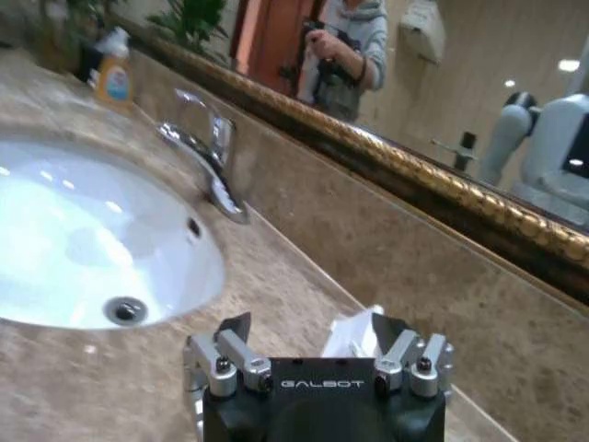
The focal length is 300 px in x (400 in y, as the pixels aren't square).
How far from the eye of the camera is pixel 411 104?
8.225 ft

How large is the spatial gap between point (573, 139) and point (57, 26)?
1.52 m

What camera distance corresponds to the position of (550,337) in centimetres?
30.5

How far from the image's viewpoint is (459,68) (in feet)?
7.62

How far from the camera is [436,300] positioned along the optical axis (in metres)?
0.38

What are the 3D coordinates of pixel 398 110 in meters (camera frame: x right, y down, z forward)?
(0.834, -0.712, 2.438)

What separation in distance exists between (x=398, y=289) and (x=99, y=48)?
1.00 metres

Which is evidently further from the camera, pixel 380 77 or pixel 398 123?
pixel 398 123

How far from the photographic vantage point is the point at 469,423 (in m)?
0.32

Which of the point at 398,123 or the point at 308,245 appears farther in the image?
the point at 398,123

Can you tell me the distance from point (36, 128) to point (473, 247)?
2.468 feet

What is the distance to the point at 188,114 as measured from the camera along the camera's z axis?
0.83m

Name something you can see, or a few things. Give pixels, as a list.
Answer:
- white packet (355,333)

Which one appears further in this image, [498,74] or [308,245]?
[498,74]

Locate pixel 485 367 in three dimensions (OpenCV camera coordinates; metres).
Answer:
(0.218, 0.121, 0.342)

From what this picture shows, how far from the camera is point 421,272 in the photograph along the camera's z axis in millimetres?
390

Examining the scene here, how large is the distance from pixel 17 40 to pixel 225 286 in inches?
39.66

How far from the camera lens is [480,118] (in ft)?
7.13
